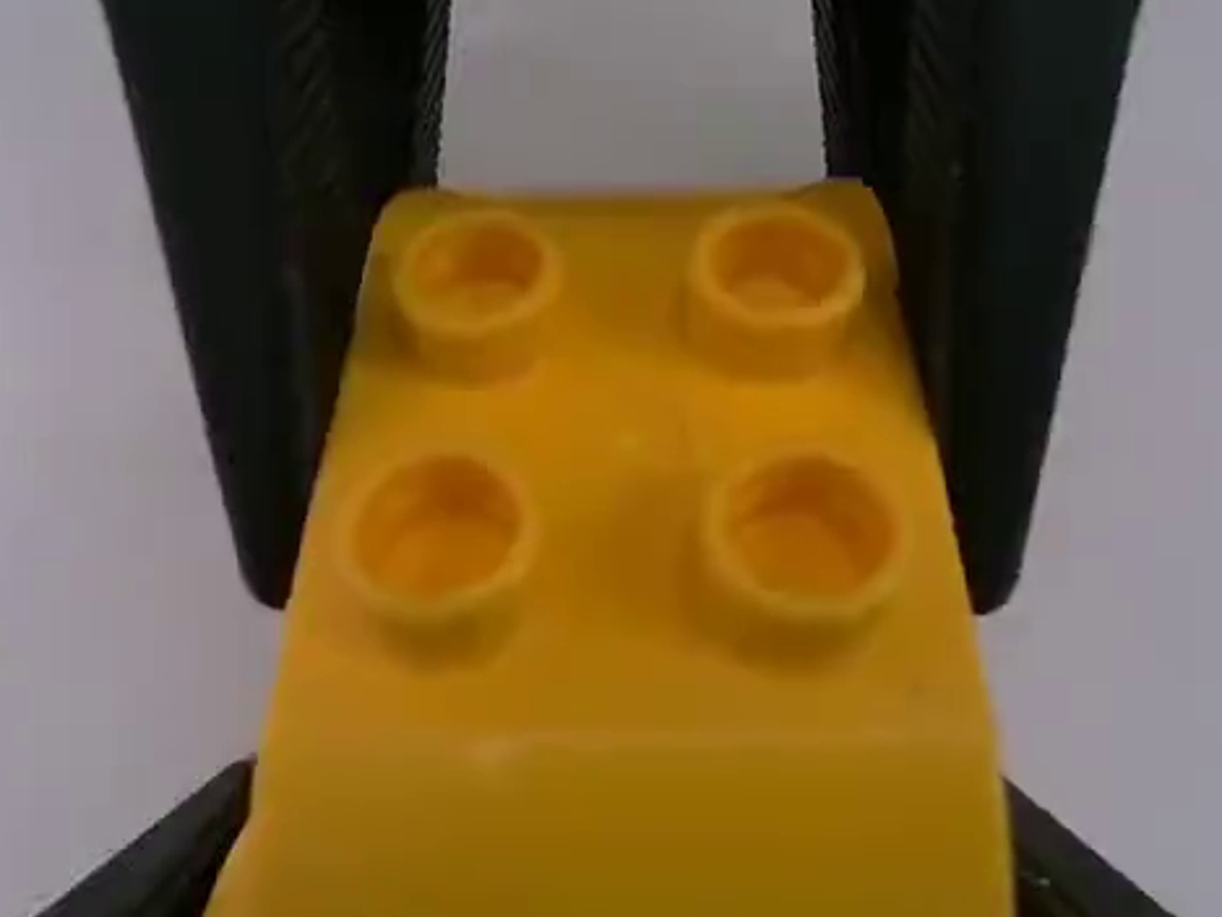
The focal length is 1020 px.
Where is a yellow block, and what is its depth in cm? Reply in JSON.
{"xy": [631, 769], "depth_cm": 4.7}
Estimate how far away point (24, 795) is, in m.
0.106
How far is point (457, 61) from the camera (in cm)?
17.0
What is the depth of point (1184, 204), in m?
0.150
